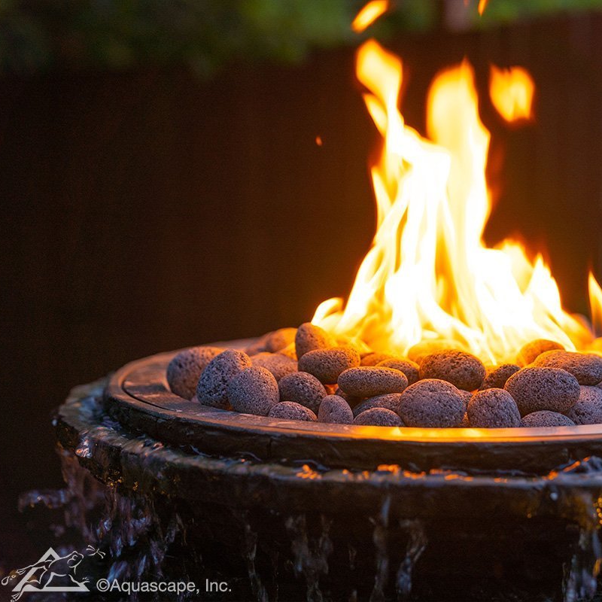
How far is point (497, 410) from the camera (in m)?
1.072
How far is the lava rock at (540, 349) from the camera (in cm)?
118.7
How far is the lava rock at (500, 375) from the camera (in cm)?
113.4
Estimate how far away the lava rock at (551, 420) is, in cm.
107.5
